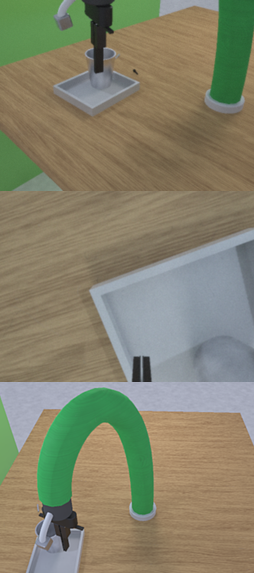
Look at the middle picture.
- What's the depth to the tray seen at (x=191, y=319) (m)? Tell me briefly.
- The tray seen at (x=191, y=319) has a depth from the camera of 0.203m.
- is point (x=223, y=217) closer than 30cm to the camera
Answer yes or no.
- Yes
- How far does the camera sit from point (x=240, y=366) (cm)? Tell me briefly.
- Seen from the camera, point (x=240, y=366) lies at a depth of 14.2cm.
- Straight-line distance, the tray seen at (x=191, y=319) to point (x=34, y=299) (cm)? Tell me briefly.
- As the crow flies, the tray seen at (x=191, y=319) to point (x=34, y=299) is 14.2cm.
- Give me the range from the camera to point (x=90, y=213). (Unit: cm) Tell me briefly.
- Point (x=90, y=213) appears at a camera distance of 19.0cm.
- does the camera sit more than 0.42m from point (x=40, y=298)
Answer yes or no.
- No
